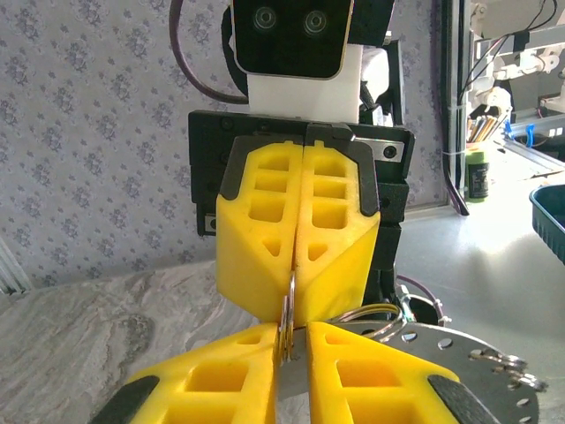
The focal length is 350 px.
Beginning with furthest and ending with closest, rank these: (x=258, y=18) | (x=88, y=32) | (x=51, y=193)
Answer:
(x=51, y=193)
(x=88, y=32)
(x=258, y=18)

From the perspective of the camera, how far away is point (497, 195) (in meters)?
0.724

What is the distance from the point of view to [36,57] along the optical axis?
0.621m

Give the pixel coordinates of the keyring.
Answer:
(288, 305)

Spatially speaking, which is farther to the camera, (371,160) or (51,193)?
(51,193)

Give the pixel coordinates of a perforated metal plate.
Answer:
[494, 389]

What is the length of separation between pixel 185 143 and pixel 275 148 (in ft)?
2.011

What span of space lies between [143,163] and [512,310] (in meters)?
0.690

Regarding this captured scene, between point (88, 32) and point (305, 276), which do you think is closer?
point (305, 276)

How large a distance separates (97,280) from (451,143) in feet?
2.552

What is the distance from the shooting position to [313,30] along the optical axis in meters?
0.126

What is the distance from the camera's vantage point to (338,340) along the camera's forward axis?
3.12 inches

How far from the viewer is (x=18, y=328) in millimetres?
638

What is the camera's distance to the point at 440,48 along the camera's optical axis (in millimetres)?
610

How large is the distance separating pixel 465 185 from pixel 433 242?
6.52 inches

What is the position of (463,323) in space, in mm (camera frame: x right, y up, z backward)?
(234, -147, -456)

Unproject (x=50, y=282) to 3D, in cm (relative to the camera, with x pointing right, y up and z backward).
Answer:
(-57.8, -17.0, -83.9)

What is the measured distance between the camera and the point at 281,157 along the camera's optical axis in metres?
0.124

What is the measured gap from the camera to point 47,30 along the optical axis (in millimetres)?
603
